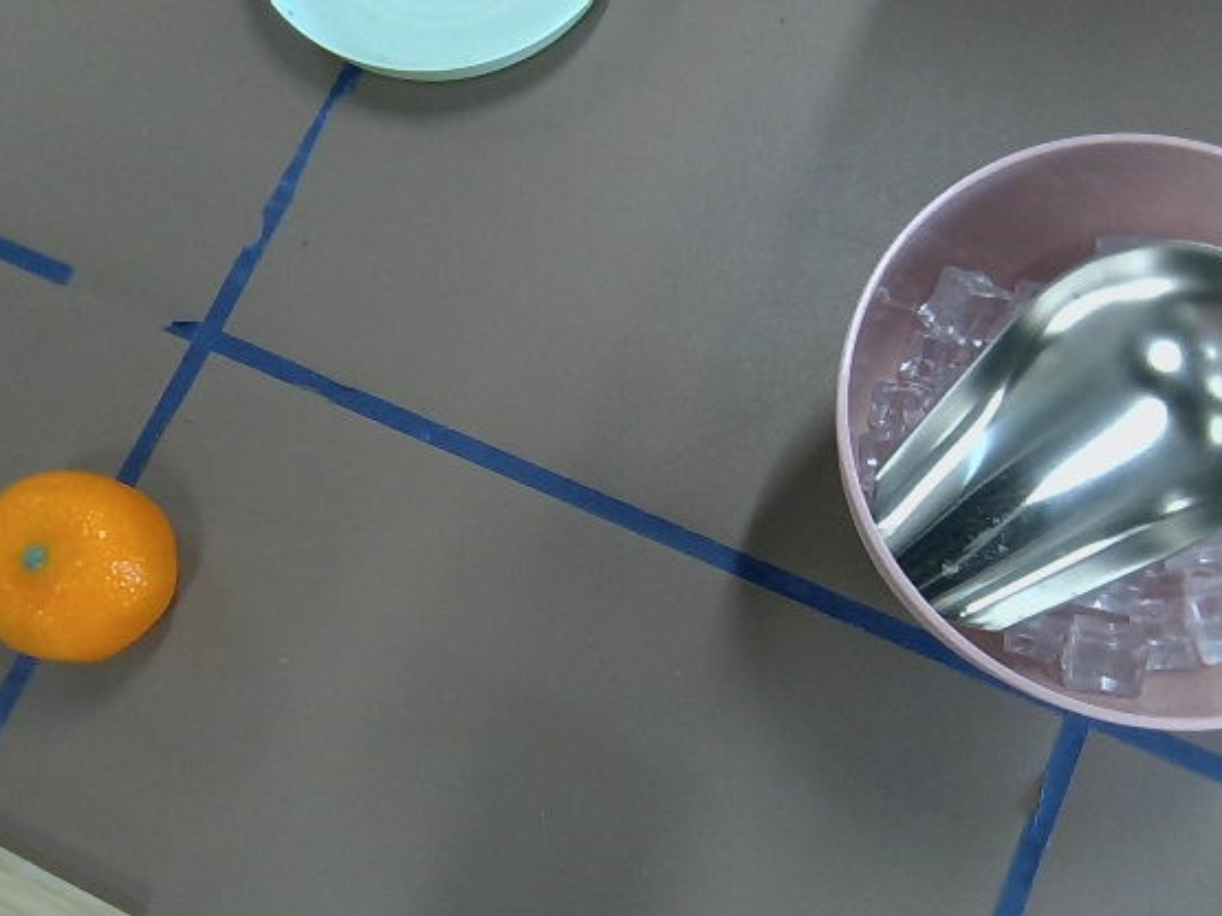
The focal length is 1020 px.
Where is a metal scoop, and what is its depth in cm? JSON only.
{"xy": [1124, 423], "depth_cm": 34.8}
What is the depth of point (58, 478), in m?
0.40
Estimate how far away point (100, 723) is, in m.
0.43
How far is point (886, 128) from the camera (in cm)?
46.1
